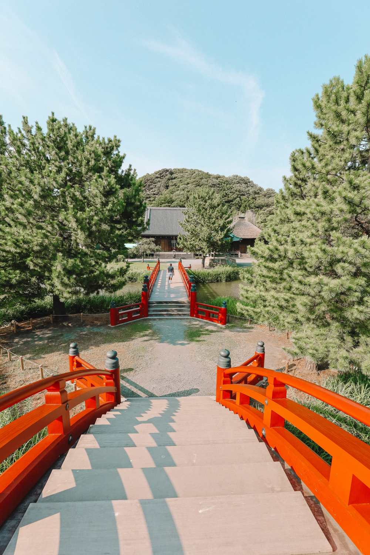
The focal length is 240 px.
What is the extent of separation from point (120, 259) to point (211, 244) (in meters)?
16.1

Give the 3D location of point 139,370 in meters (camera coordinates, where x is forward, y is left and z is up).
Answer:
(7.25, 1.37, -2.77)

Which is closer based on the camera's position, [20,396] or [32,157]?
[20,396]

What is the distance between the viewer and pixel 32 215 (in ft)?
27.2

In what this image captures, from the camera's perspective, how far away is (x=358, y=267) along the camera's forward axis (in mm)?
4938

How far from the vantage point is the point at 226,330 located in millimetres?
10500

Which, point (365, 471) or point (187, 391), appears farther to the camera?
point (187, 391)

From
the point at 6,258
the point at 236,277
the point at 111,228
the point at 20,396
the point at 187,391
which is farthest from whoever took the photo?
the point at 236,277

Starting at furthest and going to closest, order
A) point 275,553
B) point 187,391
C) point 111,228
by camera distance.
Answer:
point 111,228 > point 187,391 > point 275,553

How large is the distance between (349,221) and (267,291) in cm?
297

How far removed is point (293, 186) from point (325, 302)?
4.43 metres

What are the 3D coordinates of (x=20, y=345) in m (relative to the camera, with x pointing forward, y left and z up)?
(8.77, 5.94, -2.45)

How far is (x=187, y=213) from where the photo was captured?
86.2 ft

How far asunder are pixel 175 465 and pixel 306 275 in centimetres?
468

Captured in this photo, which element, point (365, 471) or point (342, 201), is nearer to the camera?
point (365, 471)

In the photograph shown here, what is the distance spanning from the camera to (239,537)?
1.39m

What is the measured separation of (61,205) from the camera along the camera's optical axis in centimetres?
872

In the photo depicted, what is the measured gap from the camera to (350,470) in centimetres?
141

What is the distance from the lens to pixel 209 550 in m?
1.32

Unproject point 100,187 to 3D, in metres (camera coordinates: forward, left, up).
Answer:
(8.81, 3.06, 3.26)

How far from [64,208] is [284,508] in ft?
32.1

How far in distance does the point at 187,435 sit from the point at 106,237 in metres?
7.66

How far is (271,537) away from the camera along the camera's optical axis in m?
1.40
